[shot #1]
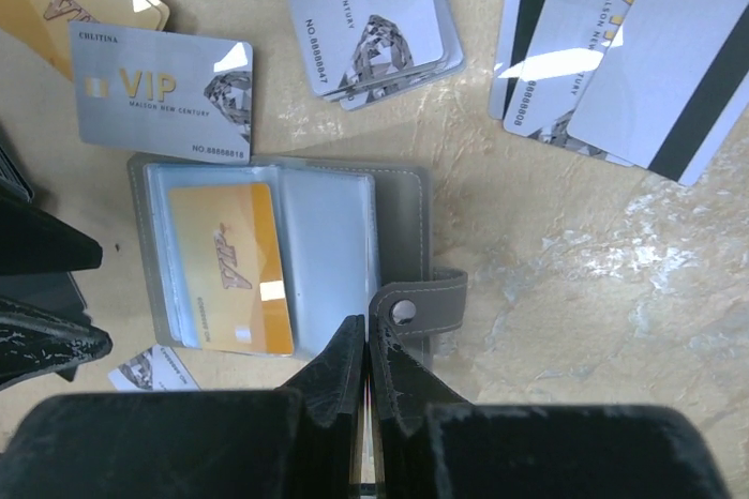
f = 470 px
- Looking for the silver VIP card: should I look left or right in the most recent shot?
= left
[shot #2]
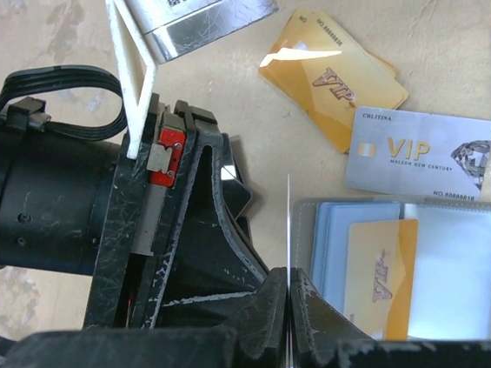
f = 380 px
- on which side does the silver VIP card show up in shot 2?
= right
